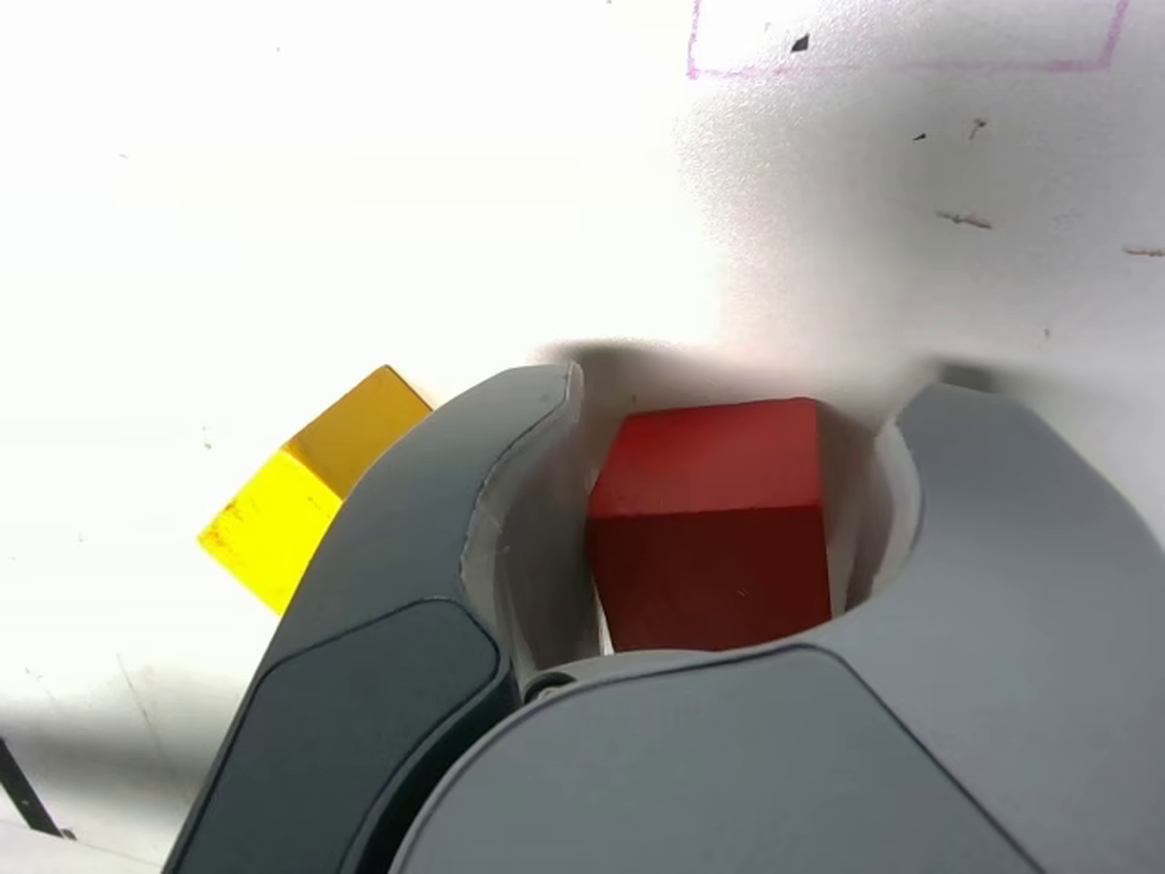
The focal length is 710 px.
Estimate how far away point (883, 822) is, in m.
0.049
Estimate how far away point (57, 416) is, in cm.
20.3
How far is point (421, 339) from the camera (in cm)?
16.0
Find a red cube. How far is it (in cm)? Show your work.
Location: (710, 521)
Edge pixels: (586, 533), (824, 520)
Size in the image = sqrt((824 - 586)^2 + (533 - 520)^2) = 238 px
True size ≈ 3.8 cm
Distance from the camera = focal length * true size / size in the image = 710 * 3.8 / 238 = 11.3 cm
